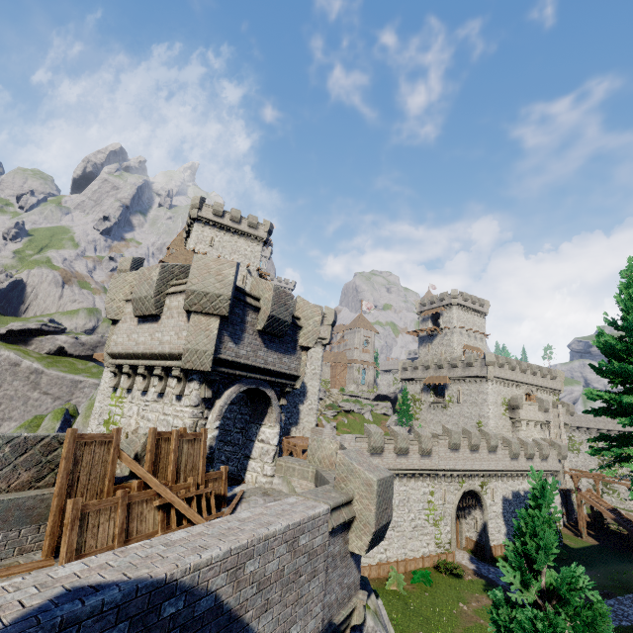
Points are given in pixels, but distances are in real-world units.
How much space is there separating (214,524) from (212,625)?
1.33m

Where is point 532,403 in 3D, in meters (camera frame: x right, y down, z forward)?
(33.18, 13.29, 48.59)

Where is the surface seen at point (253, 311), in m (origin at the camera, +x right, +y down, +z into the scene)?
(-2.30, -0.20, 11.59)

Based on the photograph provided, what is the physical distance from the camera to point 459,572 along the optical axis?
27.2 meters

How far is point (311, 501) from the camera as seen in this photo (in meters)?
7.45

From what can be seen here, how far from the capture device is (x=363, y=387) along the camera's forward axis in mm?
77375

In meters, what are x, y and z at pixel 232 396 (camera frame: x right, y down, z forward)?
(-2.86, 2.72, 10.82)

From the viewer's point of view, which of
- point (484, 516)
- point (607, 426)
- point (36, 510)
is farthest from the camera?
point (607, 426)

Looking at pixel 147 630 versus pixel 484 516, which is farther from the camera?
pixel 484 516

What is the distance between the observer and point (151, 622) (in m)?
3.79

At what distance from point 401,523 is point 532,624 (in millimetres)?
24448

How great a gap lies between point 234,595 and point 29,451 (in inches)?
191

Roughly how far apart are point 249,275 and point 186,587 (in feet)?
142

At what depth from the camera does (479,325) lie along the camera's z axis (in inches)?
2675

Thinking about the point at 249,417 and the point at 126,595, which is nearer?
the point at 126,595

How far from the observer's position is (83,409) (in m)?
26.7

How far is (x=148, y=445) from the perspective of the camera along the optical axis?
7938 mm

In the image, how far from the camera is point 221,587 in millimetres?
4660

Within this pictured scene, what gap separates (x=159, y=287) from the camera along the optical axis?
11000 mm

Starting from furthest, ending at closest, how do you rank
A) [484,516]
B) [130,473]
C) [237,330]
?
1. [484,516]
2. [237,330]
3. [130,473]

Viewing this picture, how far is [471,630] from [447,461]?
12.8 m

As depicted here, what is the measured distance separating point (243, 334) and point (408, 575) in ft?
93.8
